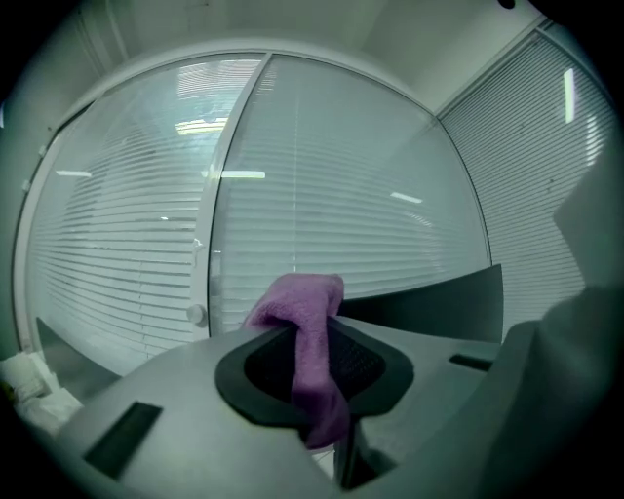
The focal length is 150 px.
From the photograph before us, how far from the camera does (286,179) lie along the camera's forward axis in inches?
12.18

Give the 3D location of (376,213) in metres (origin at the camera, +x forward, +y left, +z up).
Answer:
(0.364, -0.170, 0.091)

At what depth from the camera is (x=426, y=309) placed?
0.144 m

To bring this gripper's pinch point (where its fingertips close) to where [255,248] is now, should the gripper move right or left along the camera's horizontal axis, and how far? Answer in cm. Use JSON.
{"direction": "left", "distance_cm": 11.3}

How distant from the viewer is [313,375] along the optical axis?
9.1 cm

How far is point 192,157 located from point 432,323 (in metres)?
0.536

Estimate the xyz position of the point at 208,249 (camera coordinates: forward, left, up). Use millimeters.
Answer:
(224, 179, -1)

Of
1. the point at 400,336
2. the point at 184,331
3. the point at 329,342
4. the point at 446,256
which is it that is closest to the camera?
the point at 400,336

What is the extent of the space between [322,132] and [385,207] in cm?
29.3

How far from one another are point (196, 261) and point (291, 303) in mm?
218

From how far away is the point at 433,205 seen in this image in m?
0.456

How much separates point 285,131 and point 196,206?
0.302 meters

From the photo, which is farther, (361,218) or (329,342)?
(361,218)

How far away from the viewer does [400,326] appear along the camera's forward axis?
0.428 feet

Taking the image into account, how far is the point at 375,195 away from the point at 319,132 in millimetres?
253

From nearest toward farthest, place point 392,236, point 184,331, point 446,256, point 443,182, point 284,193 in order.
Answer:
1. point 184,331
2. point 284,193
3. point 392,236
4. point 446,256
5. point 443,182

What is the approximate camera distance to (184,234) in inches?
8.78

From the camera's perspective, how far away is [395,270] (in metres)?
0.349

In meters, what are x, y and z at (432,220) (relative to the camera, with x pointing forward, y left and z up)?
(0.436, -0.429, 0.099)

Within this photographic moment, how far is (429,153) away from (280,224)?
2.698ft

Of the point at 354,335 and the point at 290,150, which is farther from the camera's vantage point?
the point at 290,150

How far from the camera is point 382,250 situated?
0.348 m

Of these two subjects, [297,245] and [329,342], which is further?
[297,245]

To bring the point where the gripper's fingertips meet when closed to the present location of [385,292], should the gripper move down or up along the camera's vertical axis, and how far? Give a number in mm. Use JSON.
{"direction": "down", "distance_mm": 55}

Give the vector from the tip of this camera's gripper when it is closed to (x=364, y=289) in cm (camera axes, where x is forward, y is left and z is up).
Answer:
(20.5, -10.9, -4.0)

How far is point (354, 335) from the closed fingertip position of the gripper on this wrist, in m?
0.037

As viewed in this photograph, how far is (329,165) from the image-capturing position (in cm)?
35.3
